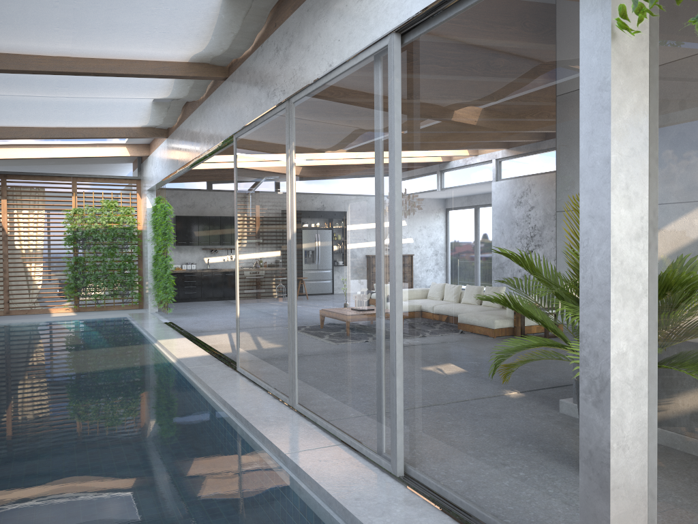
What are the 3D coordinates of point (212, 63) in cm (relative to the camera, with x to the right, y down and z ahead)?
(-159, -231, 702)

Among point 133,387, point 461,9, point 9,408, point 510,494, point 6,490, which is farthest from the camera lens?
point 133,387

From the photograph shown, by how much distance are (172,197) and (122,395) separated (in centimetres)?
1093

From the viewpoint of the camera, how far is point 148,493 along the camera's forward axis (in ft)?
12.1

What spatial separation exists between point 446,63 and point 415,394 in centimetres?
195

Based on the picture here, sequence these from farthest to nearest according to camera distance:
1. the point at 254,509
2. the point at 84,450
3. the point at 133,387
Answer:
the point at 133,387, the point at 84,450, the point at 254,509

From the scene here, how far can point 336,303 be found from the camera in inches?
178

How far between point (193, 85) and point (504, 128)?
5980mm

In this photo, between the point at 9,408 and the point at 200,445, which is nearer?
the point at 200,445

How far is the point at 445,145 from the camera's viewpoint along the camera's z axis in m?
3.36

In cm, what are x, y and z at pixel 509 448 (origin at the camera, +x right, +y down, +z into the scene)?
(78, 90, 293)

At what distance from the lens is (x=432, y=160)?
3.48 metres

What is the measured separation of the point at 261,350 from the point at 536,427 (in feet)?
12.6

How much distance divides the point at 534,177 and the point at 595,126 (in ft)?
1.52

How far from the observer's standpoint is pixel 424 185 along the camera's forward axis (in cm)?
356

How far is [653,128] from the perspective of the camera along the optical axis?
2372 millimetres

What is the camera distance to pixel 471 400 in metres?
3.20

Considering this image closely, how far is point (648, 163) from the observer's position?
7.68 ft

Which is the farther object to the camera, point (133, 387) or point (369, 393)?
point (133, 387)

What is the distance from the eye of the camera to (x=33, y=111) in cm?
889

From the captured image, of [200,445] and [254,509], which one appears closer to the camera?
[254,509]

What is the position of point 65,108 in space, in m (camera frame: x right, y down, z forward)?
(-4.19, -2.27, 8.93)

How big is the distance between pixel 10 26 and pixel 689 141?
17.8ft
